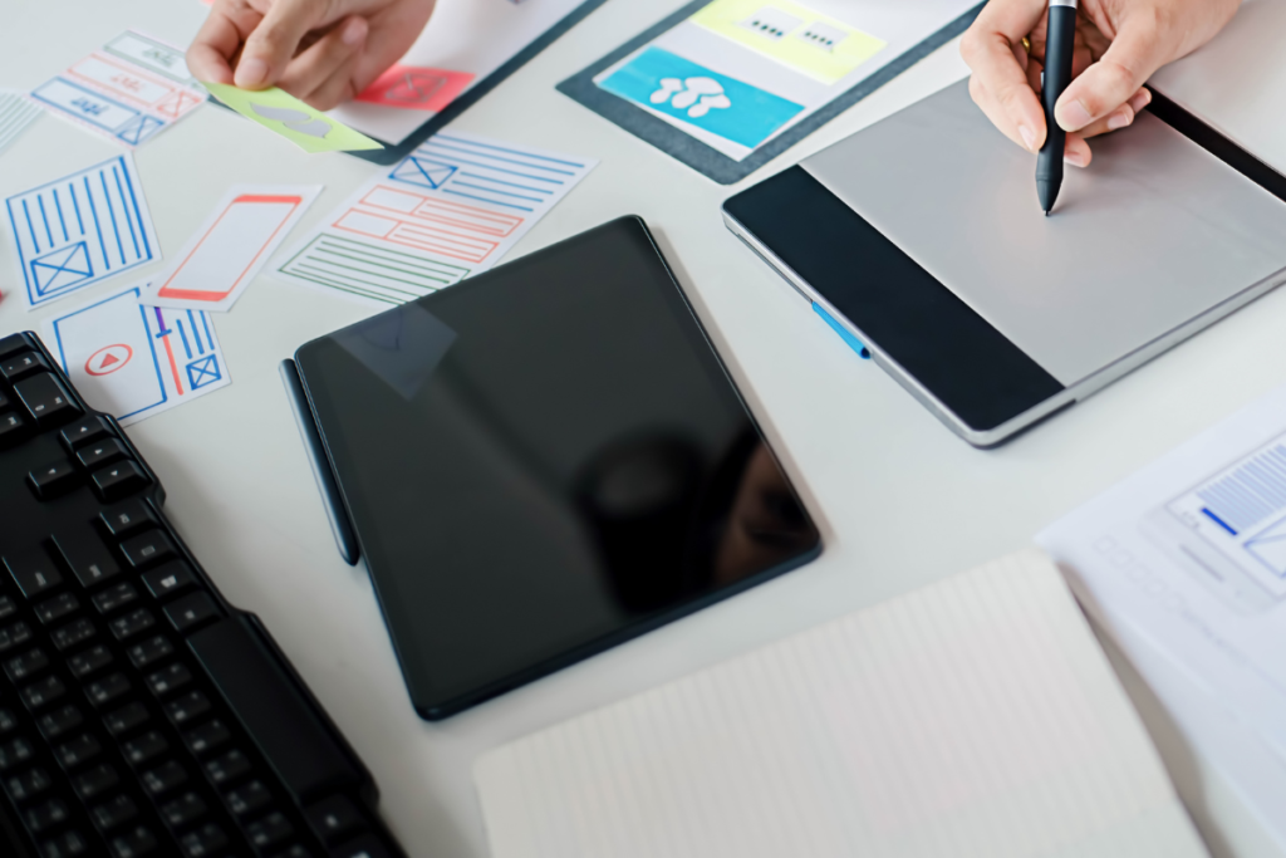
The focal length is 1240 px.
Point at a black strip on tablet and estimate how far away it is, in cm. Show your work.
Position in the image: (894, 300)
Edge pixels: (755, 186), (1030, 408)
Size in pixels = √((1030 - 755)² + (408 - 186)²) = 353 px
Real size ≈ 14.9 cm
Depth = focal length × real size / size in pixels = 1240 × 14.9 / 353 = 52.3 cm
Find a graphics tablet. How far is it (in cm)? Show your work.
Position in the image: (546, 465)
Edge pixels: (338, 480), (770, 452)
Size in pixels = √((770 - 338)² + (480 - 452)²) = 433 px
Real size ≈ 17.9 cm
Depth = focal length × real size / size in pixels = 1240 × 17.9 / 433 = 51.3 cm
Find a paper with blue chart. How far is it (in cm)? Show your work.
Position in the image: (432, 219)
Edge pixels: (275, 275), (594, 160)
Size in pixels = √((594 - 275)² + (275 - 160)²) = 339 px
Real size ≈ 17.0 cm
Depth = focal length × real size / size in pixels = 1240 × 17.0 / 339 = 62.2 cm
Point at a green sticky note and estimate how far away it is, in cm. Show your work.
Position in the image: (291, 118)
Edge pixels: (202, 84), (382, 148)
Size in pixels = √((382 - 202)² + (148 - 84)²) = 191 px
Real size ≈ 9.7 cm
Depth = focal length × real size / size in pixels = 1240 × 9.7 / 191 = 63.0 cm
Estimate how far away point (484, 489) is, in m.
0.510
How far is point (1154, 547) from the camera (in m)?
0.462
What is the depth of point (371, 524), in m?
0.511
